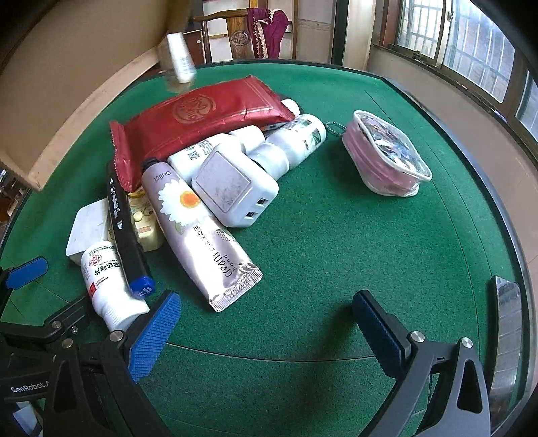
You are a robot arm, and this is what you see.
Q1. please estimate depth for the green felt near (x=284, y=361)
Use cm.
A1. About 9.6 centimeters

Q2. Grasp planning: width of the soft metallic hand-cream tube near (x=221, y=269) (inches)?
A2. About 1.3 inches

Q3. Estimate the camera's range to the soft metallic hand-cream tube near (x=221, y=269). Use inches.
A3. About 4.5 inches

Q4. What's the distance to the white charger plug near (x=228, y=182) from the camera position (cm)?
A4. About 11.8 centimeters

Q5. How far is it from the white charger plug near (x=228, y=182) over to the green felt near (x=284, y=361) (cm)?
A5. About 10.7 centimeters

